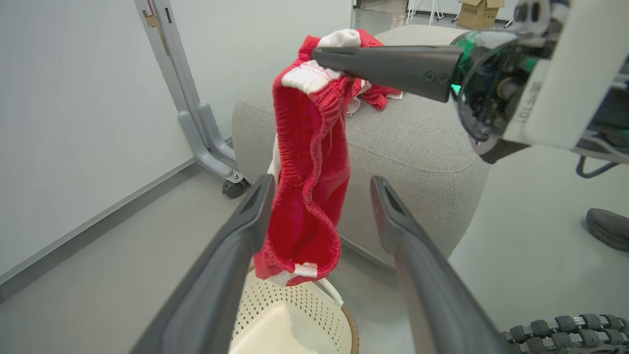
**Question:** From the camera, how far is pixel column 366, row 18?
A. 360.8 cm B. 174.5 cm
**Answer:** A

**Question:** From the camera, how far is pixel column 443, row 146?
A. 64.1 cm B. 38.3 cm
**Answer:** B

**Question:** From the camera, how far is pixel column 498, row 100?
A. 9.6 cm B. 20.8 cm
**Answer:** A

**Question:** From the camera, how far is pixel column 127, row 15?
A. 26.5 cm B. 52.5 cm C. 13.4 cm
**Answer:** B

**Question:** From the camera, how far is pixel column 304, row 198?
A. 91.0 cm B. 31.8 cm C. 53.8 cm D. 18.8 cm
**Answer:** D

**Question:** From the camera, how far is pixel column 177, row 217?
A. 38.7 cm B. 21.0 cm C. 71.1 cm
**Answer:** C

